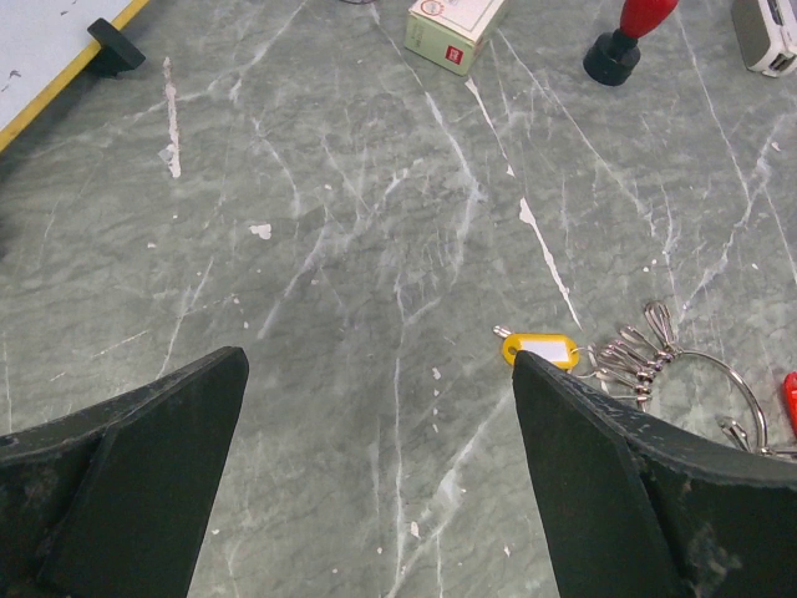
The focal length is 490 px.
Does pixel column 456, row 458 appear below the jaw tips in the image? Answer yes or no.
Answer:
yes
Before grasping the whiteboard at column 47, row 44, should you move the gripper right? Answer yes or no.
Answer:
no
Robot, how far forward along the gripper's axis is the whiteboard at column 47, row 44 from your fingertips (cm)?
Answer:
21.3 centimeters
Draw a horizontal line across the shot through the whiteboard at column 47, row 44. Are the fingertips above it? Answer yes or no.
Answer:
no
